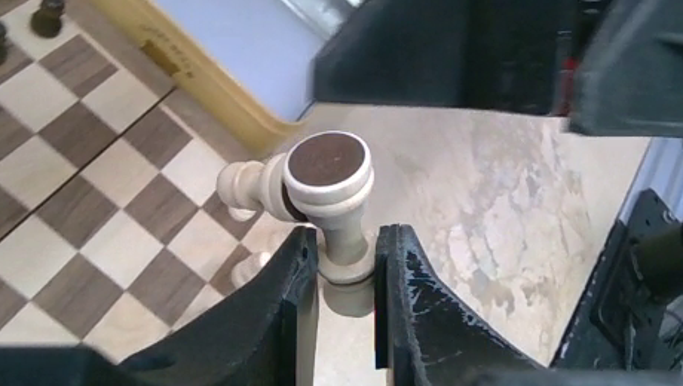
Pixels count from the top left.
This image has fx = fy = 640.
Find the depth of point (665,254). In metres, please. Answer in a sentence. It's roughly 0.563 meters from the lens.
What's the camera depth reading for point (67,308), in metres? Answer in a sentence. I'd estimate 0.315 meters.
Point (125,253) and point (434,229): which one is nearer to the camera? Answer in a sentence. Point (125,253) is closer to the camera.
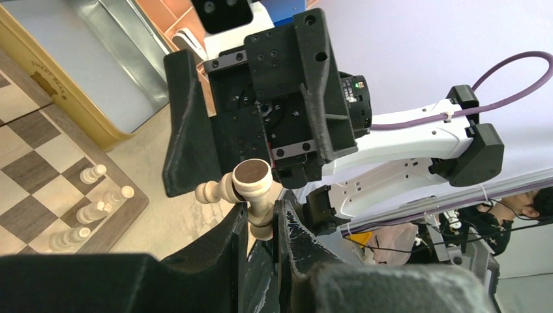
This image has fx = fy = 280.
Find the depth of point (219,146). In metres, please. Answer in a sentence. It's roughly 0.208 meters from the lens.
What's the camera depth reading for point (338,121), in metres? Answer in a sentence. I'd estimate 0.182 meters.
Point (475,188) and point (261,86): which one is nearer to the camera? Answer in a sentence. Point (261,86) is closer to the camera.
